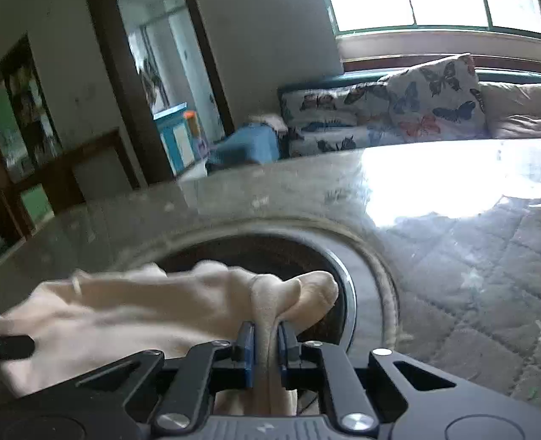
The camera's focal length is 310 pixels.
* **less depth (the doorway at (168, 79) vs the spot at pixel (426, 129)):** spot at pixel (426, 129)
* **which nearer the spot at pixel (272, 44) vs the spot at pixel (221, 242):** spot at pixel (221, 242)
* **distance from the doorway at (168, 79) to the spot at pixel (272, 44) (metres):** 2.6
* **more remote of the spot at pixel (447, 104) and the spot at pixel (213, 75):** spot at pixel (213, 75)
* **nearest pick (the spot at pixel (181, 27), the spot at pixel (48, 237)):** spot at pixel (48, 237)
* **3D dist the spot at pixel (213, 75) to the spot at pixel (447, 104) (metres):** 1.4
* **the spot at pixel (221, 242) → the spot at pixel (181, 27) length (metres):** 4.4
